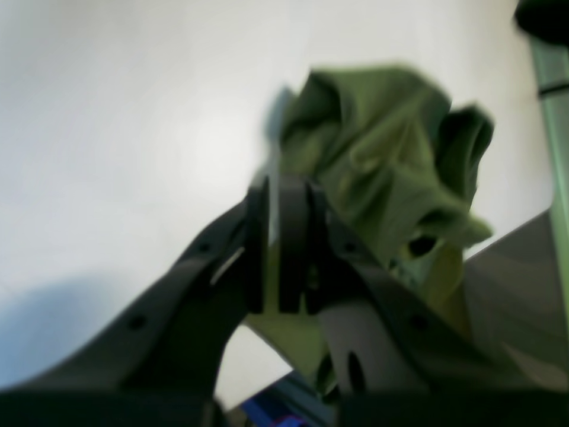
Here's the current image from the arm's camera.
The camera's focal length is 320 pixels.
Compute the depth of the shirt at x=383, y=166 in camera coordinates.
around 17.3 cm
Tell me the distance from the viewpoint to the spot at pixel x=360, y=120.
around 18.2 cm
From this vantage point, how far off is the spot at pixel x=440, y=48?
around 34.7 cm
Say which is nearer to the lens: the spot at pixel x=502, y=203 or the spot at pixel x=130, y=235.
the spot at pixel x=130, y=235
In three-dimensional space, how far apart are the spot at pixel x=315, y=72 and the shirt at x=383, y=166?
around 7.1 cm
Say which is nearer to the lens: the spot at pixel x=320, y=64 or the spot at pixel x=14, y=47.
the spot at pixel x=14, y=47
